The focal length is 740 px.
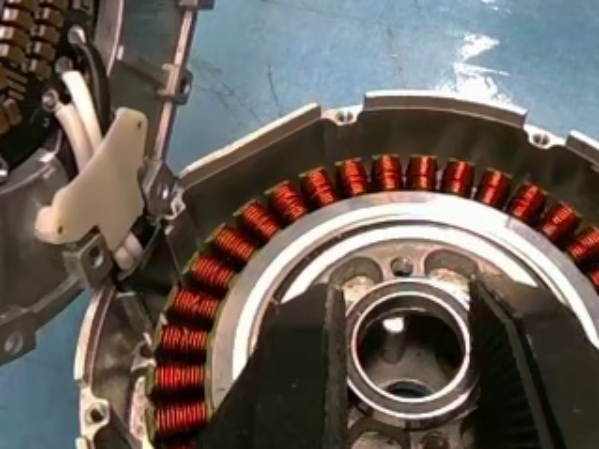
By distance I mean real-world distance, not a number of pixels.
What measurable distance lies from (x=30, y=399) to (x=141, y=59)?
0.210ft

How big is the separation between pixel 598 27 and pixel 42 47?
0.14m

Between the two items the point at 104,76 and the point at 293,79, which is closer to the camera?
the point at 104,76

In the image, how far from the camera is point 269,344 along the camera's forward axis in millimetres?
86

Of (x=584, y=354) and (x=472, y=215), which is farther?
(x=472, y=215)

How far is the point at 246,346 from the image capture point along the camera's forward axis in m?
0.11

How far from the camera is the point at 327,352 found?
84 millimetres

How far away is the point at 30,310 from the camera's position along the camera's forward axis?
94mm

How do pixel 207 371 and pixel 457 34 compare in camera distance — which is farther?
pixel 457 34

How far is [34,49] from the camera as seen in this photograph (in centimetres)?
9.5

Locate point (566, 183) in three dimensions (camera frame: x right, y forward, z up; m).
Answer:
(0.045, 0.123, 0.007)

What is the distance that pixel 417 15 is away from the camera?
7.35 inches

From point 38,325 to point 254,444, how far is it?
0.04 m

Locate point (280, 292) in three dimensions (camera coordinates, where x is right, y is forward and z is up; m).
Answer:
(-0.003, 0.112, -0.010)

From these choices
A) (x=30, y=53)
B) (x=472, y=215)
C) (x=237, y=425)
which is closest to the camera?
(x=237, y=425)

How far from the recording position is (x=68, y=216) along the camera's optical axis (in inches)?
3.84

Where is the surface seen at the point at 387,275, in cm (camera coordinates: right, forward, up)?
(1.3, 11.2, -0.8)

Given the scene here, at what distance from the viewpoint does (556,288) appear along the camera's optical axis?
0.363ft

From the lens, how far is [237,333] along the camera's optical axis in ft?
0.35

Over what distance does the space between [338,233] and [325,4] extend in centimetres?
9.3

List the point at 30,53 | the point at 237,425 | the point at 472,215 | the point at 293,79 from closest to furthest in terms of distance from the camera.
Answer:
the point at 237,425 → the point at 30,53 → the point at 472,215 → the point at 293,79

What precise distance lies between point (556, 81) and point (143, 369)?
0.387ft

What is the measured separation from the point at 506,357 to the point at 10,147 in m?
0.07
